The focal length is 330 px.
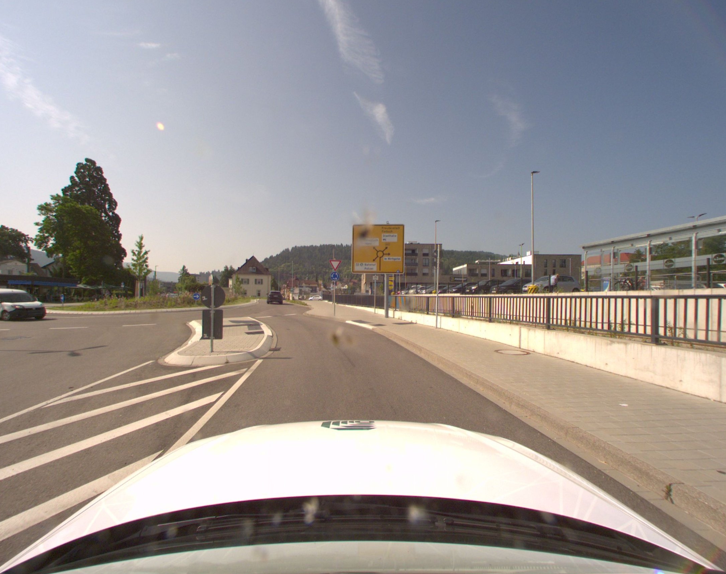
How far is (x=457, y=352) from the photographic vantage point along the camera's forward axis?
25.4 ft

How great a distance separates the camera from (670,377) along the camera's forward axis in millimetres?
5088

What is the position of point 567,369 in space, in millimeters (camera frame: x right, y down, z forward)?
(3680, 1482, 6120)

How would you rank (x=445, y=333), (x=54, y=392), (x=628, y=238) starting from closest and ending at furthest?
(x=54, y=392) < (x=445, y=333) < (x=628, y=238)

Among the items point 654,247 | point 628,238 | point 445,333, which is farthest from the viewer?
point 628,238

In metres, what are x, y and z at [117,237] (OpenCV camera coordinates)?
(-52.12, -10.33, 66.16)

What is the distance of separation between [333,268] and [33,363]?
15.6 meters

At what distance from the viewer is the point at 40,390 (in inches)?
196

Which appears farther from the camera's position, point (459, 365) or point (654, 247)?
point (654, 247)

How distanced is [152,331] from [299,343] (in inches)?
318

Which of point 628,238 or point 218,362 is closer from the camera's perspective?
point 218,362

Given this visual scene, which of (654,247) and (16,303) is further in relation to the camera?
(16,303)

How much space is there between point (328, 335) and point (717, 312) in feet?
45.0

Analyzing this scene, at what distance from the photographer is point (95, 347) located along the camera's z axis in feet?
30.9

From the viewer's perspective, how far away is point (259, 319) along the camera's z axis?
1885cm

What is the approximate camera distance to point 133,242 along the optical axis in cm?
3078

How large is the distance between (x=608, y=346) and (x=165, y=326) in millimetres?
16643

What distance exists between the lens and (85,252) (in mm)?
53574

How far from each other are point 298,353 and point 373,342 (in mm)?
2601

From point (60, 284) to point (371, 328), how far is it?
55003 millimetres

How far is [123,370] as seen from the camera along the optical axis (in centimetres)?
646

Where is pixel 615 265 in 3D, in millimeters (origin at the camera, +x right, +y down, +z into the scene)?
(12246, -999, 16764)

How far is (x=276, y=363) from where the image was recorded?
23.4ft
